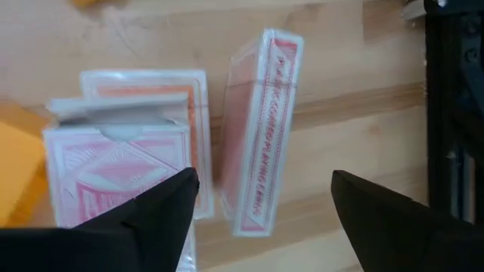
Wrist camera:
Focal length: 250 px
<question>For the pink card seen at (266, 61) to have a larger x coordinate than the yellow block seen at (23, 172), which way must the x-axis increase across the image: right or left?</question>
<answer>right</answer>
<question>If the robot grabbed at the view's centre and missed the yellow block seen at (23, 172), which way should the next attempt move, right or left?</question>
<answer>left</answer>
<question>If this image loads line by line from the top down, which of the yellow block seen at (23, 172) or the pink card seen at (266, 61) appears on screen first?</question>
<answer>the pink card</answer>
